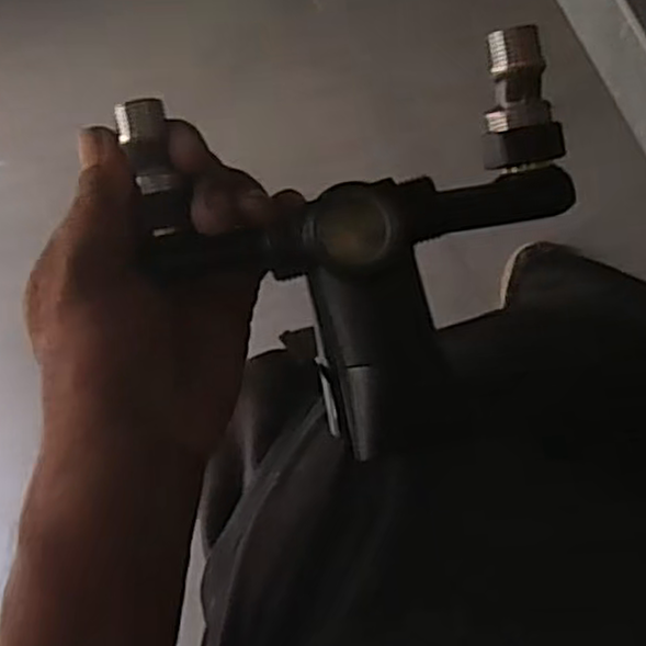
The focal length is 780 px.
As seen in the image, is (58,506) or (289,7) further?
(289,7)

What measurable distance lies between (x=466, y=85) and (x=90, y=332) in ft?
3.87

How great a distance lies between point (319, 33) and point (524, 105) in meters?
1.14

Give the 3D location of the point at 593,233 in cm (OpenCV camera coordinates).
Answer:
(45.3, -15.5, 133.8)

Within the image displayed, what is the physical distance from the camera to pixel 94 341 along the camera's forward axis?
11.02 inches

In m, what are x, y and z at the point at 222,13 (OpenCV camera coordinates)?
(-0.180, -0.548, 1.317)

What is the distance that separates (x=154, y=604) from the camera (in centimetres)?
30.6

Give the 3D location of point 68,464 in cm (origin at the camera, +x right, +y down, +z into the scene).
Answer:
(-9.1, 5.0, 28.1)

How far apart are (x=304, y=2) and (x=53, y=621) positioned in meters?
1.23

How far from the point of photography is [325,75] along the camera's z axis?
4.554 ft

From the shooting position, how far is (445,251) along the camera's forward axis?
4.170 ft

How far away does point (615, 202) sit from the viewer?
4.279 ft

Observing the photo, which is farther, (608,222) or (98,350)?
(608,222)

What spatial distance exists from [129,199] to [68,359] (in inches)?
2.56

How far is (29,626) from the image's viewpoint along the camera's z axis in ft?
0.94

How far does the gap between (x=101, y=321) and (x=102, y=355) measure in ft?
0.04

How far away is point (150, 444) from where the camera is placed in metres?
0.29

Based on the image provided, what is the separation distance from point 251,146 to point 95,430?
4.068ft

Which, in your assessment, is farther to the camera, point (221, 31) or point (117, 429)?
point (221, 31)

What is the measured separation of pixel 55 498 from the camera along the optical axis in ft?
0.93

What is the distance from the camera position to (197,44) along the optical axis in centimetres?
136.3
